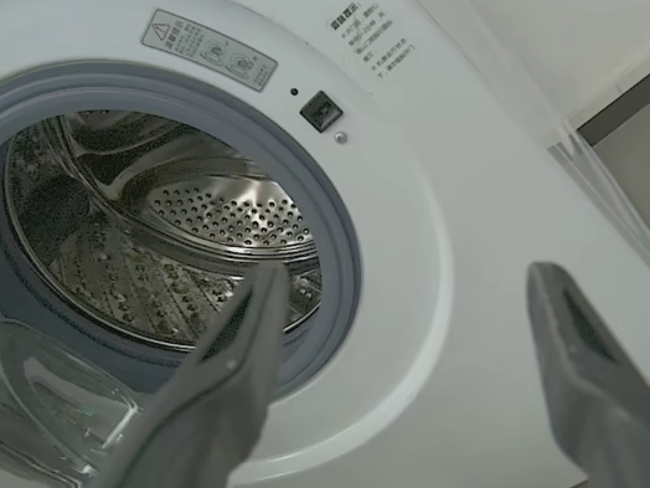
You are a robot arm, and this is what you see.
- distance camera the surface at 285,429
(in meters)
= 0.599
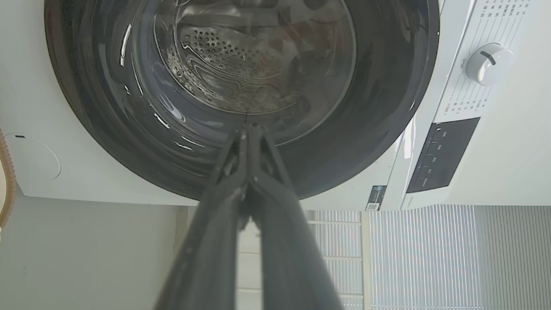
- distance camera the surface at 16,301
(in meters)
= 0.657
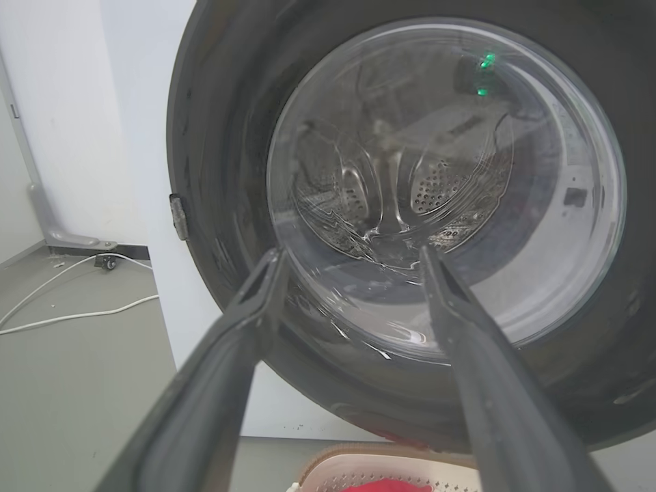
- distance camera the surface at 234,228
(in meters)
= 0.378
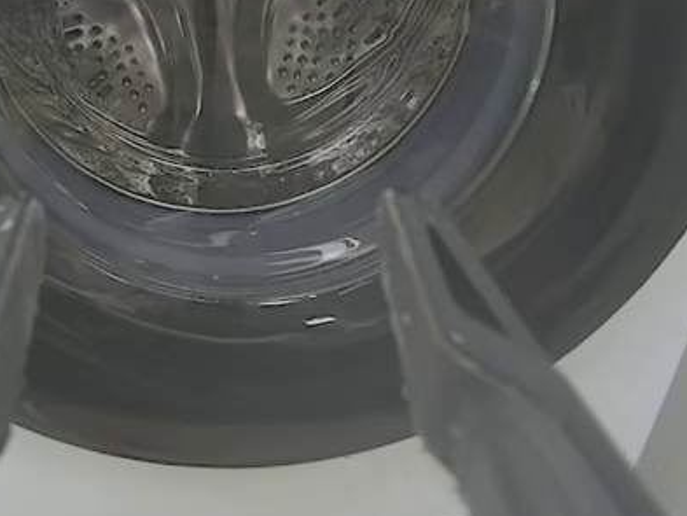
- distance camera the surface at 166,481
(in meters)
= 0.565
